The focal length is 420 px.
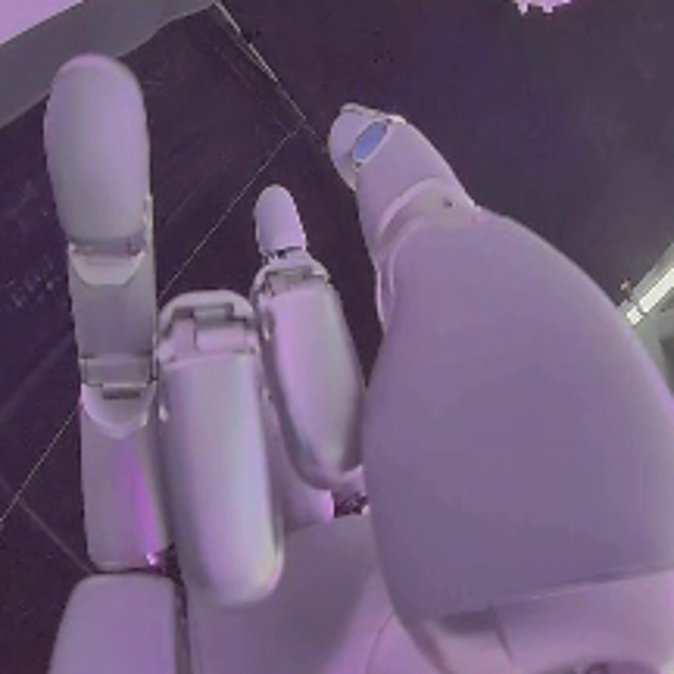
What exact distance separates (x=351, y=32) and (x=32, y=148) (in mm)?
673

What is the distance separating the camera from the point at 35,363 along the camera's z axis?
60.9 centimetres

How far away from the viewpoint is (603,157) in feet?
2.848

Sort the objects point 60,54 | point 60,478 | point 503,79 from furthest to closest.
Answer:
point 503,79 → point 60,478 → point 60,54

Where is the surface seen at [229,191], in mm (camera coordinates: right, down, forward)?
(-230, -237, 850)

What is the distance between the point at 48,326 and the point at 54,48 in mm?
522

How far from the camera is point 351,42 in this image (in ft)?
2.784

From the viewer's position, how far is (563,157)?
2.900 ft

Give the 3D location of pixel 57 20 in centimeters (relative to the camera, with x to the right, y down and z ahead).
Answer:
(-18.0, -14.6, 20.0)

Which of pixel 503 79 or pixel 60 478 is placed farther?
pixel 503 79

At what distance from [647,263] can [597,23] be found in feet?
1.895

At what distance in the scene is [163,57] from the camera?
760mm

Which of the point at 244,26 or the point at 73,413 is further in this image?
the point at 244,26

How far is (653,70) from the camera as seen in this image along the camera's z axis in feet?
2.481

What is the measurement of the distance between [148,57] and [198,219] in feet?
0.958

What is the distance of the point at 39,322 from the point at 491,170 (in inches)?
38.24

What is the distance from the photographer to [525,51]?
780mm

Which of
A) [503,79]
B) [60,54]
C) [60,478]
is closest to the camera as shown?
[60,54]

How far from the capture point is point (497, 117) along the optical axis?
85.9 cm

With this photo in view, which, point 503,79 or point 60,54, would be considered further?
point 503,79

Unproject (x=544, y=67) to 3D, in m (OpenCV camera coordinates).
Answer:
(0.465, -0.488, 0.790)

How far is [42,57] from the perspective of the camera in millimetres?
212

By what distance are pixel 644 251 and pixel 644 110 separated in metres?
0.338
